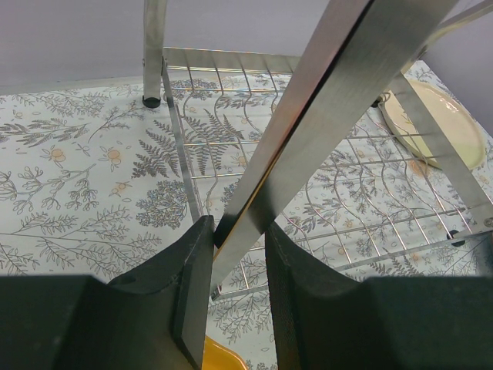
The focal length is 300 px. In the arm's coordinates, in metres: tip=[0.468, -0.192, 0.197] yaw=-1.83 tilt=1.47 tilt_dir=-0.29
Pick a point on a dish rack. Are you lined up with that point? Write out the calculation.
Dish rack: at (239, 81)
Going straight down, the gripper lands at: (187, 303)
Error right in the picture ≈ 0.041 m
Error up in the picture ≈ 0.328 m
Picture right, in the arm's axes = (cos(yaw), sin(yaw)) = (cos(-1.83), sin(-1.83)) = (-0.256, -0.967)
Picture up, in the arm's axes = (-sin(yaw), cos(yaw)) = (0.967, -0.256)
Move = error right × picture right + error up × picture up = 0.041 × (-0.256, -0.967) + 0.328 × (0.967, -0.256) = (0.307, -0.124) m
New position = tip + move = (0.468, -0.192) + (0.307, -0.124) = (0.775, -0.316) m
Length of the move = √(0.307² + (-0.124)²) = 0.331 m
Lined up (within 0.02 m)? 0.331 ≥ 0.02, so no
